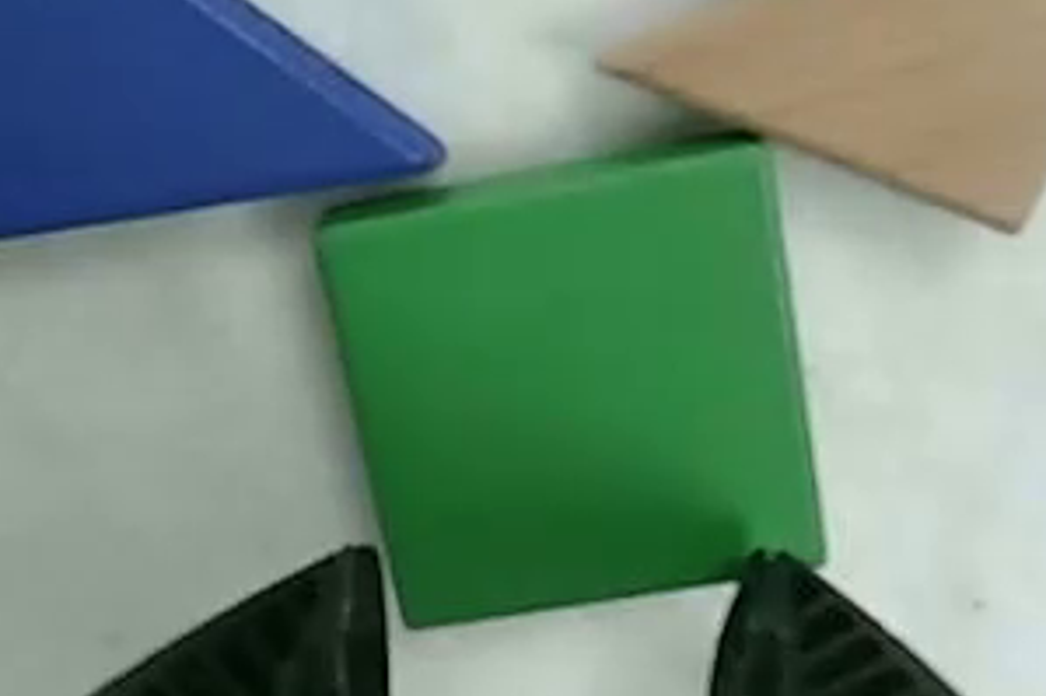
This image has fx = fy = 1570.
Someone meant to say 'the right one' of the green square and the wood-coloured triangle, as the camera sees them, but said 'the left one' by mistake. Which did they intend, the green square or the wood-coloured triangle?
the wood-coloured triangle
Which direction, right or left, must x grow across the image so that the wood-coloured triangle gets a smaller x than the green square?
left
